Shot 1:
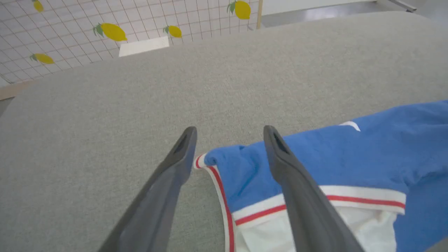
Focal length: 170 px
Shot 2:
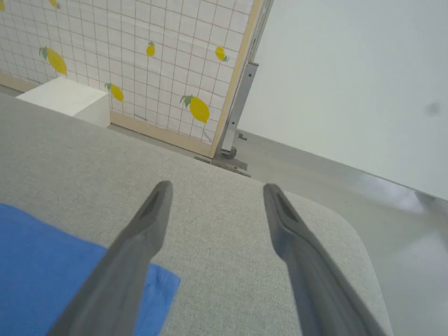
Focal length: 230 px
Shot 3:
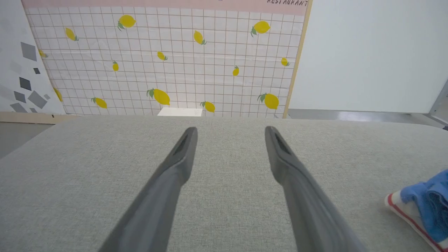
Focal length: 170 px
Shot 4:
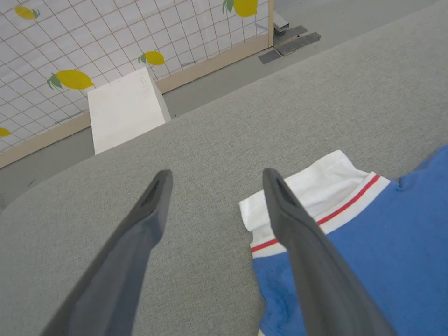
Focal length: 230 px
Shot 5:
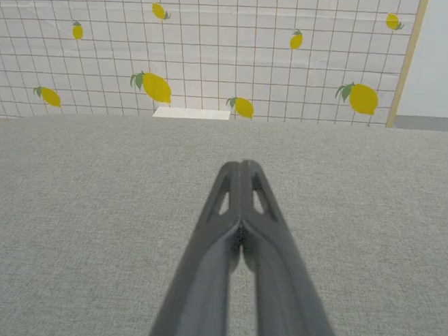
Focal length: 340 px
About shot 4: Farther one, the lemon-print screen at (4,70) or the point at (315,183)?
The lemon-print screen at (4,70).
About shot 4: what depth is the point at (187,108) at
83.0 cm.
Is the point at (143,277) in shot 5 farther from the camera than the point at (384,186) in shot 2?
No.
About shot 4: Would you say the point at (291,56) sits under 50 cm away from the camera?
No.
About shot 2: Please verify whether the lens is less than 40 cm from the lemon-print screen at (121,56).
No.
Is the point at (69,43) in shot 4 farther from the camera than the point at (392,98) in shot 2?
No.
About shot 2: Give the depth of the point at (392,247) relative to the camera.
94.5 cm.
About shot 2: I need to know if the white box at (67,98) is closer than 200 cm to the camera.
Yes.
